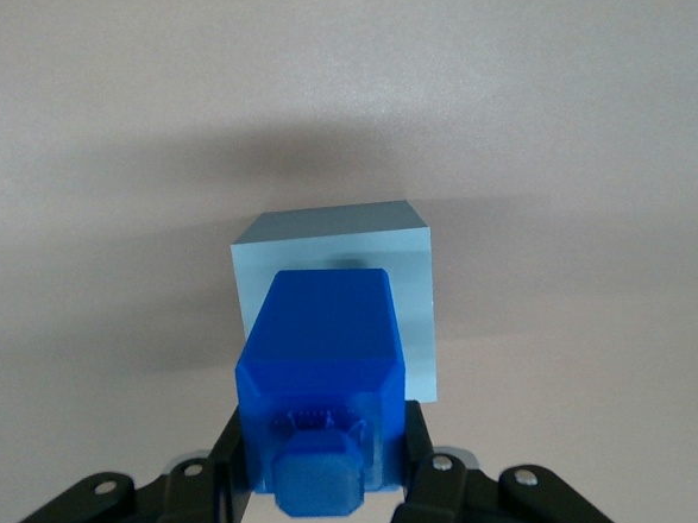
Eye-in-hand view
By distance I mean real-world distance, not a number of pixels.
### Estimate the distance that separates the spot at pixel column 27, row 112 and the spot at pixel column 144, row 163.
0.069m

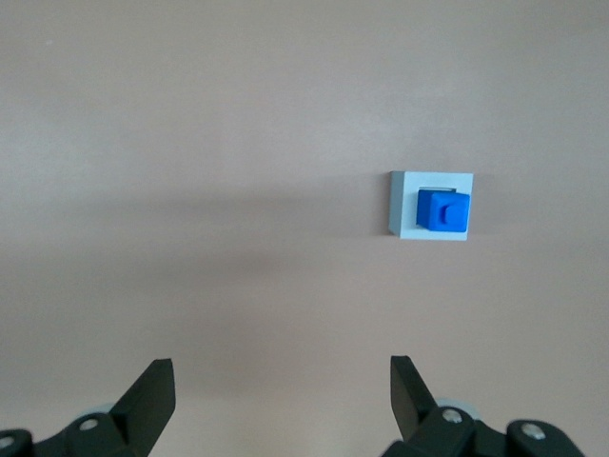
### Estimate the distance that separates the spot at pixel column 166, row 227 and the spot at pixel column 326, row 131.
0.290m

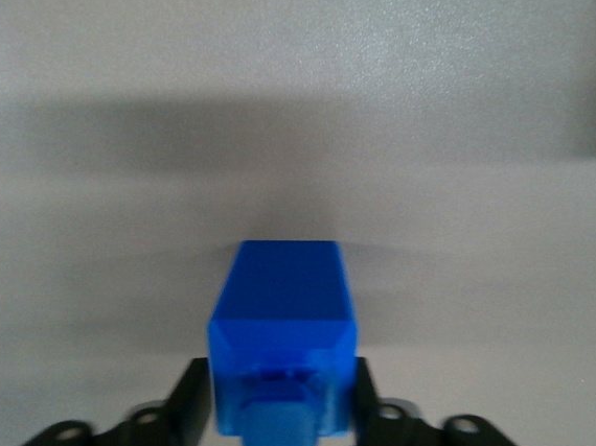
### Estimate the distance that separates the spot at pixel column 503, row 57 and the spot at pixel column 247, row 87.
0.103m

